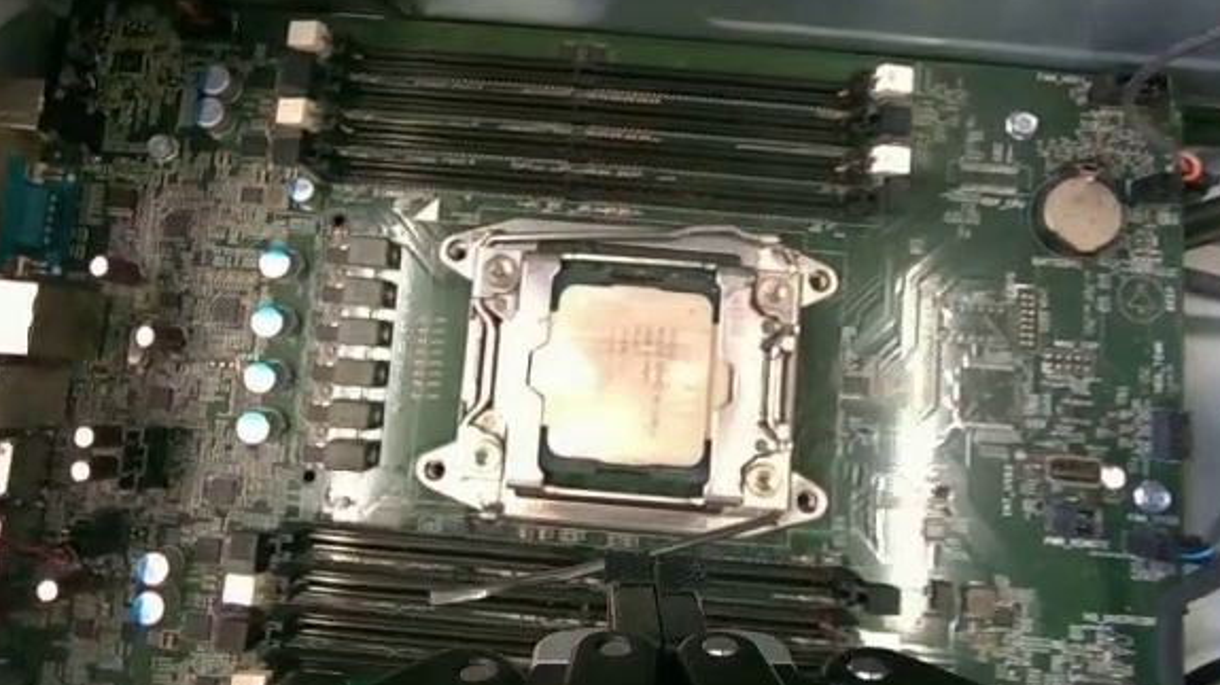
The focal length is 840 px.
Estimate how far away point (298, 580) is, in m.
0.207
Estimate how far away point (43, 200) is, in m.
0.215
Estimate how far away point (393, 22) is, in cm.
23.1
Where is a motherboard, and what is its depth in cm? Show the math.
Location: (484, 306)
Edge pixels: (72, 385), (1180, 369)
Apparent size = √((1180 − 72)² + (385 − 369)²) = 1108 px
True size ≈ 29.2 cm
Distance from the camera = focal length × true size / apparent size = 840 × 29.2 / 1108 = 22.1 cm
